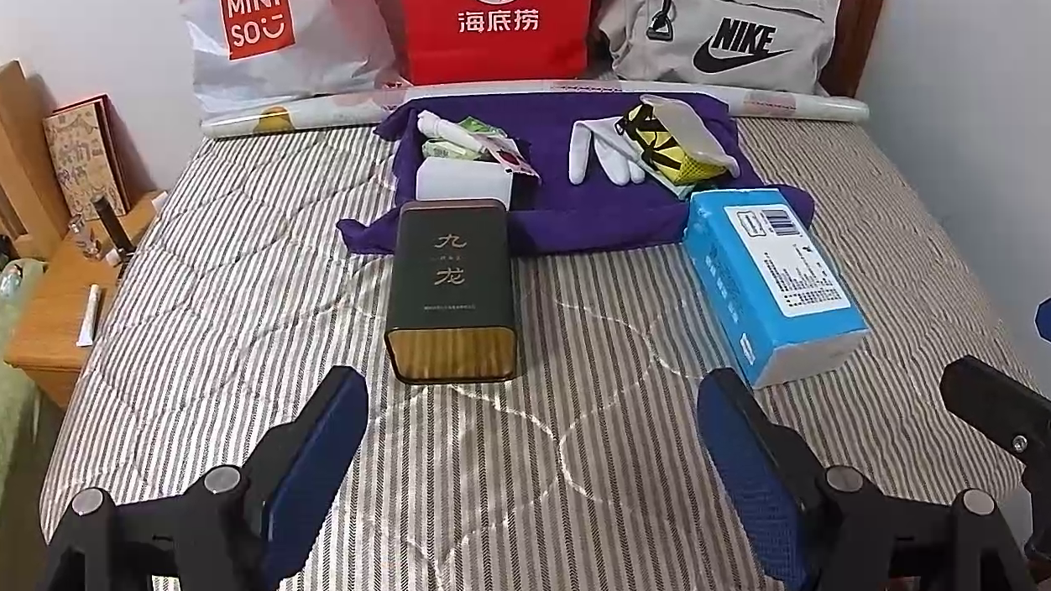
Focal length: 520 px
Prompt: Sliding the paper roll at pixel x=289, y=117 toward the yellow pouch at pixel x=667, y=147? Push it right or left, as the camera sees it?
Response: Right.

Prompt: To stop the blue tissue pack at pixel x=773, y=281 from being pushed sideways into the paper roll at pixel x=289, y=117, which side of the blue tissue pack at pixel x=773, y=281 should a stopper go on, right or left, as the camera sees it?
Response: Left.

